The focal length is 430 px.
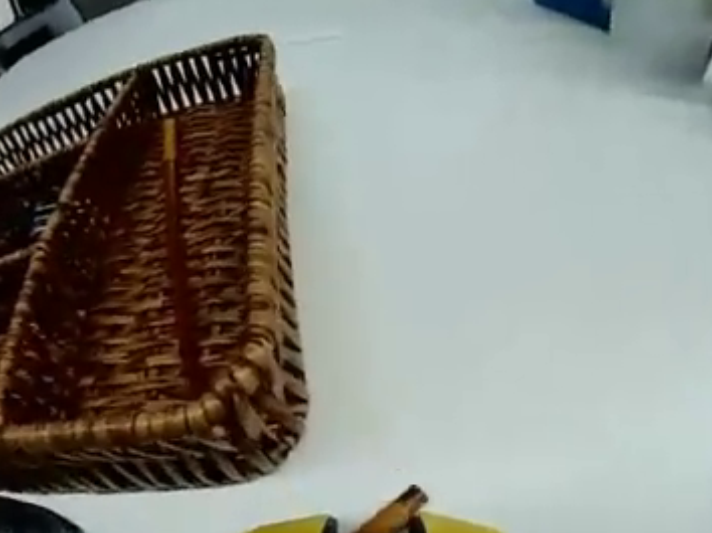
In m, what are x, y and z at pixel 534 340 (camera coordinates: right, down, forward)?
(0.068, 0.027, 0.151)

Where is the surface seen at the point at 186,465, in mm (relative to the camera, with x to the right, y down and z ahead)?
(-50, 56, 106)

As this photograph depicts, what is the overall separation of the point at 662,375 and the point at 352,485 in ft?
0.428

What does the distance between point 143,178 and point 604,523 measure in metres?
0.279

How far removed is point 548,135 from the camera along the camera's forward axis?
0.240 m

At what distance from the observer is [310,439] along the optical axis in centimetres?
13.3

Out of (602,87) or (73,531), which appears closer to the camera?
(73,531)

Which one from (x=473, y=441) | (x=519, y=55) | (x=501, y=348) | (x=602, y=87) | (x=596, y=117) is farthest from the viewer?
(x=519, y=55)

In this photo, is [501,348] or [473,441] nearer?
[473,441]

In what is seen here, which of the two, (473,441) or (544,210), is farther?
(544,210)

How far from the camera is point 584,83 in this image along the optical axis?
0.295 metres

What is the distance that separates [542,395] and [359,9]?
1.499ft

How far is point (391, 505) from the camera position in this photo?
11.2cm

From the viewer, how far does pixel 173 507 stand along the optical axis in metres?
0.118

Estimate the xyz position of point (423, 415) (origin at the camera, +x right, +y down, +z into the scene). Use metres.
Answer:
(0.023, 0.050, 0.136)

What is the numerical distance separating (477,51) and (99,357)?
358mm

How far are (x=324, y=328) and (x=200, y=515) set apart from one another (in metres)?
0.083

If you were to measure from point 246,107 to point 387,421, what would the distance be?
225 millimetres

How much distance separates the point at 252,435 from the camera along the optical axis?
10.4 cm

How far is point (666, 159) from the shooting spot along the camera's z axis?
0.750 feet

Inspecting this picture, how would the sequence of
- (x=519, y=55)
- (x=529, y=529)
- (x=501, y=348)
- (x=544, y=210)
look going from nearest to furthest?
(x=529, y=529) < (x=501, y=348) < (x=544, y=210) < (x=519, y=55)

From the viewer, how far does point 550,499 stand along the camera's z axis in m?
0.112

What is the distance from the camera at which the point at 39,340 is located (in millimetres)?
123
